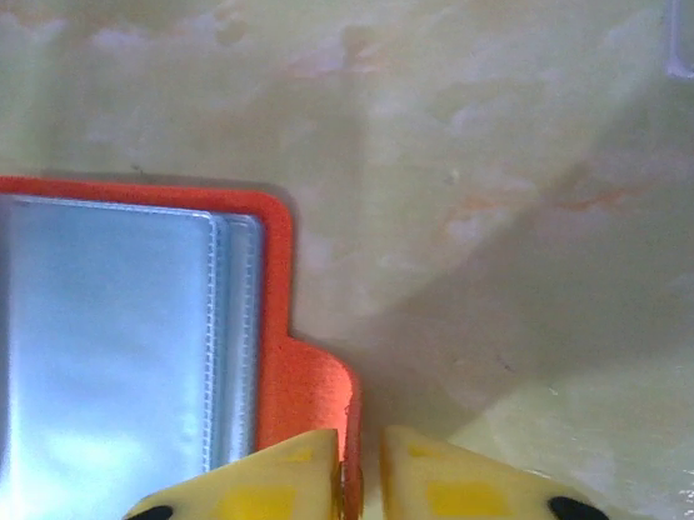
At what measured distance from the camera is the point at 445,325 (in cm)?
9.5

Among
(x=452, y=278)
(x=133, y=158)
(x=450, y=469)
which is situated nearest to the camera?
(x=450, y=469)

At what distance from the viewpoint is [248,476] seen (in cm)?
7.2

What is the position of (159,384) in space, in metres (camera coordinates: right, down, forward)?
(-0.043, 0.029, 0.111)

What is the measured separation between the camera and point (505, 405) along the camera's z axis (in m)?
0.093

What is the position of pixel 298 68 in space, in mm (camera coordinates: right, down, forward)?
(-10, -40, 101)

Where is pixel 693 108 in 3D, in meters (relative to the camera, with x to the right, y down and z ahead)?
(0.058, -0.025, 0.080)

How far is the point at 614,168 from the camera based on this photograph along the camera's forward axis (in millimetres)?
84

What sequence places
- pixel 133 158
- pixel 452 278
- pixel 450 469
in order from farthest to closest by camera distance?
pixel 133 158 → pixel 452 278 → pixel 450 469

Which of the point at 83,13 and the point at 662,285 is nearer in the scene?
the point at 662,285

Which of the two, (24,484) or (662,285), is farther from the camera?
(24,484)

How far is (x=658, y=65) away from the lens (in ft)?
0.265

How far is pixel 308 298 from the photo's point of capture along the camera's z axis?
0.104 m

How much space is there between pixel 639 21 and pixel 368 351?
7.7 cm

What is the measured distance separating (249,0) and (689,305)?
0.339 ft

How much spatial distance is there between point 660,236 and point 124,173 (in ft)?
0.372

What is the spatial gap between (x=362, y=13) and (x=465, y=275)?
55mm

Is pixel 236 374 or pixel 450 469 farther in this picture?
pixel 236 374

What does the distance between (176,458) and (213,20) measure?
99 mm

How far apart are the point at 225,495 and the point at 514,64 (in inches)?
3.39

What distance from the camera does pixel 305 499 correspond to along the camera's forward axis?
0.066 metres

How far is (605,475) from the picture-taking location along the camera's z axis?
8.8cm

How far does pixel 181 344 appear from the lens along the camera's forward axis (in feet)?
0.358
